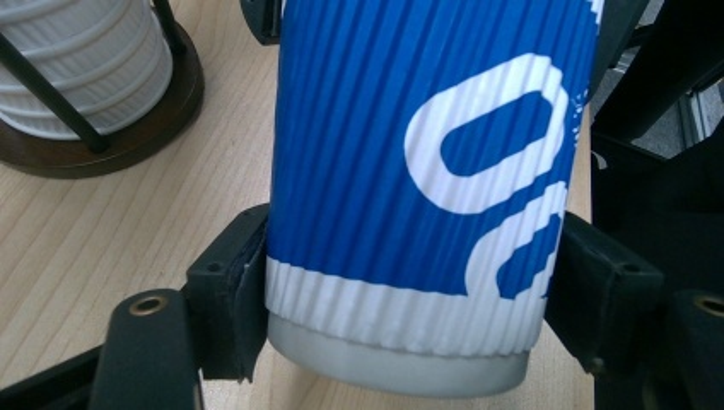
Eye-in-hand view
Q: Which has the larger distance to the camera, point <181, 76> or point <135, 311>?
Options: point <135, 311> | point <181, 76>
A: point <181, 76>
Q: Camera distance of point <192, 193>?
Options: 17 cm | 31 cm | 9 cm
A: 17 cm
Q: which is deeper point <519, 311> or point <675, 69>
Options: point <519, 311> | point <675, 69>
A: point <675, 69>
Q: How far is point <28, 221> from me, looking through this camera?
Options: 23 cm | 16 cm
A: 16 cm
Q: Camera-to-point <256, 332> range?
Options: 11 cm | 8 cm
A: 8 cm
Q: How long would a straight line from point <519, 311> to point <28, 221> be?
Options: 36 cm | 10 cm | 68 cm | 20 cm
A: 20 cm
